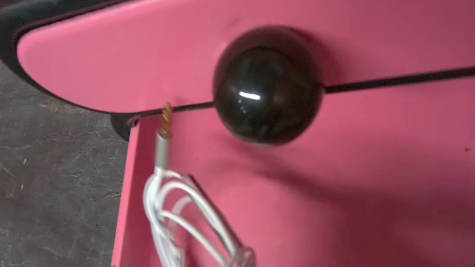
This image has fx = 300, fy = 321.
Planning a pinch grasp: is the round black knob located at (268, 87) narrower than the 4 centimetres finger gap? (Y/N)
Y
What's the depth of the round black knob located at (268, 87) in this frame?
Maybe 0.073 metres.
